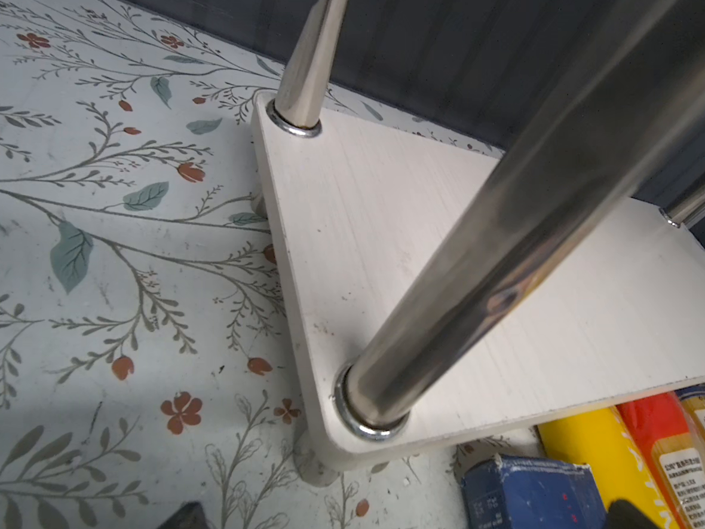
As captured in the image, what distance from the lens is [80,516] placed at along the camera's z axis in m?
0.151

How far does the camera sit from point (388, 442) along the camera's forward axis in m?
0.136

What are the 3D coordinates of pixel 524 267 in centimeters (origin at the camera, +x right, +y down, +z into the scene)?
(3.7, 0.1, 8.2)

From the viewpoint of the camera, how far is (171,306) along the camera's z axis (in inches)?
8.42

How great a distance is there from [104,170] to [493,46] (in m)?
0.429

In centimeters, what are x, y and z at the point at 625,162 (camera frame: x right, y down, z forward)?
(4.6, -1.6, 6.3)

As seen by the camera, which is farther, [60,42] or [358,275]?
[60,42]

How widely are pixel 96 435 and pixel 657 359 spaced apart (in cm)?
31.2

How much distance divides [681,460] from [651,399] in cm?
4.1

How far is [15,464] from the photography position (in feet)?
0.507

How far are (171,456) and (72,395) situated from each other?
45 millimetres

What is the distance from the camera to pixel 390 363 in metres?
0.119

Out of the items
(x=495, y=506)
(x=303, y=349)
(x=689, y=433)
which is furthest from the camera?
(x=689, y=433)

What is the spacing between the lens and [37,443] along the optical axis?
0.528 feet

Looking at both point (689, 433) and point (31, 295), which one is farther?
point (689, 433)

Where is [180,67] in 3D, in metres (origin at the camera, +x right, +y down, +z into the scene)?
(-0.129, -0.141, 0.344)

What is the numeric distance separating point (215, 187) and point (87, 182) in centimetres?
6.5

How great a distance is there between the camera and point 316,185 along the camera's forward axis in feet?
0.694

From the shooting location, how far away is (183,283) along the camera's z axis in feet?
0.738

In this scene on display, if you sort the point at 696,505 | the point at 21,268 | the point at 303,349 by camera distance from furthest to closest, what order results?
1. the point at 696,505
2. the point at 21,268
3. the point at 303,349

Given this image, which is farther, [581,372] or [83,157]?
[83,157]

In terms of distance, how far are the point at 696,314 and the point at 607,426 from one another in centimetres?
16.3

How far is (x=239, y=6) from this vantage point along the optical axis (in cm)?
42.6
